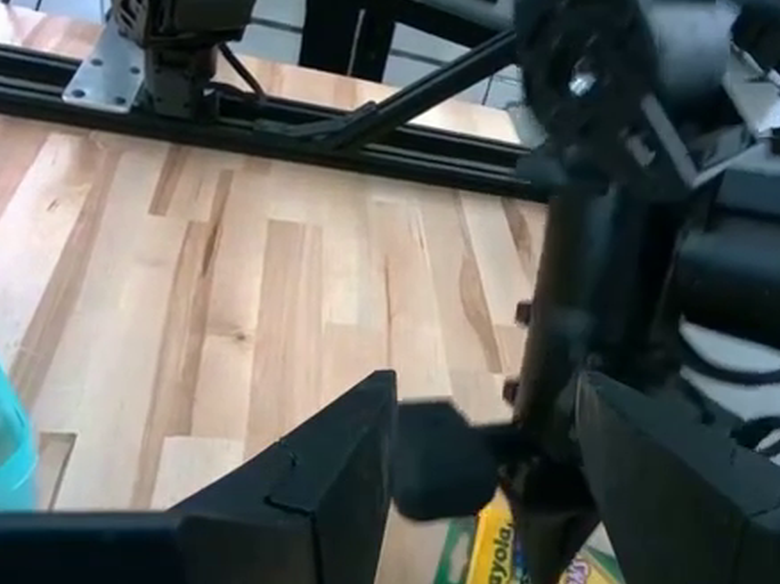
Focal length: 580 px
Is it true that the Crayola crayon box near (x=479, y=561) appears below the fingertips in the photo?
Yes.
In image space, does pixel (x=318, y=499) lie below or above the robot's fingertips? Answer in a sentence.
Pixel (x=318, y=499) appears below the robot's fingertips in the image.
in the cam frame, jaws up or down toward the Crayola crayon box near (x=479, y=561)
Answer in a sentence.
It has to go down to point at the Crayola crayon box near (x=479, y=561).
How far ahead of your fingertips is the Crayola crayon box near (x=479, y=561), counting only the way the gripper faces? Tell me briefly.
The Crayola crayon box near (x=479, y=561): 15.0 centimetres.
